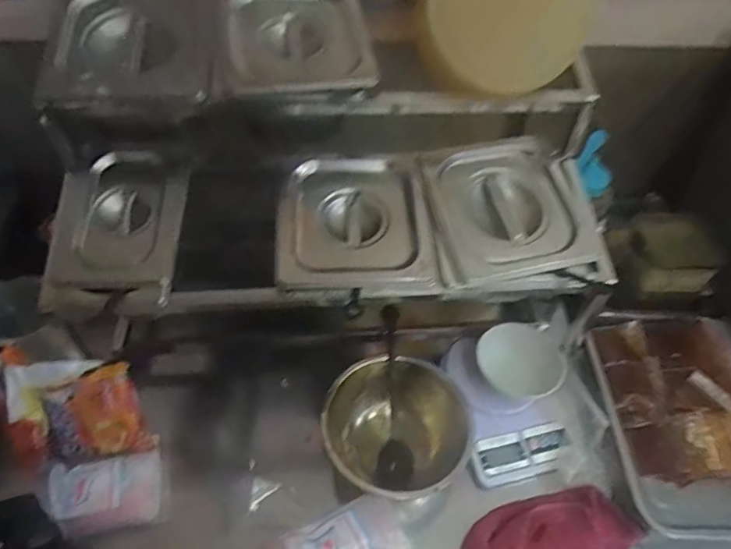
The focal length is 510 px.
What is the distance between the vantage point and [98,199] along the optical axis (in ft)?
1.775

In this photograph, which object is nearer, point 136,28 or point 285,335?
point 136,28

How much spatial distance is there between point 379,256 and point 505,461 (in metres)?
0.297

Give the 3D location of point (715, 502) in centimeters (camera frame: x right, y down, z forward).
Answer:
(41.3, 26.9, 58.8)

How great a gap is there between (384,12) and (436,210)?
23.2 cm

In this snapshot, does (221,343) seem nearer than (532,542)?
No

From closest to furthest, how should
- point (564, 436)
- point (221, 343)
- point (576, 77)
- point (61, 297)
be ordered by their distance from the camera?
point (61, 297) → point (576, 77) → point (564, 436) → point (221, 343)

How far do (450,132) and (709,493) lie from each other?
52.8 centimetres

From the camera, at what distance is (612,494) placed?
0.596 m

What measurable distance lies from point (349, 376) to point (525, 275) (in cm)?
23.9

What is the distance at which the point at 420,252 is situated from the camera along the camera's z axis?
537 mm

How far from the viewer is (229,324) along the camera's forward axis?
2.157 feet

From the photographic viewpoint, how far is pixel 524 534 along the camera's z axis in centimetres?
55.1

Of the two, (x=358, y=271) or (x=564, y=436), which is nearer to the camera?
(x=358, y=271)

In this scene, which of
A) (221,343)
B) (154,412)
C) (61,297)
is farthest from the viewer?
(154,412)

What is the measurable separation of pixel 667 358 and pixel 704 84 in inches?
15.79

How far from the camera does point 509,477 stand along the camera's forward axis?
1.981 ft

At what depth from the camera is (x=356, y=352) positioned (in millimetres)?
716

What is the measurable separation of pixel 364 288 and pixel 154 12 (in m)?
0.375

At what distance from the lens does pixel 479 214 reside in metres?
0.566

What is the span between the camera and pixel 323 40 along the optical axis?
0.571 m

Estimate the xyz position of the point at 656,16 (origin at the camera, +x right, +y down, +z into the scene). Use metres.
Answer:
(0.389, -0.344, 0.681)

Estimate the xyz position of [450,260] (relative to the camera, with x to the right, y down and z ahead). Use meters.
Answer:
(0.090, -0.014, 0.542)
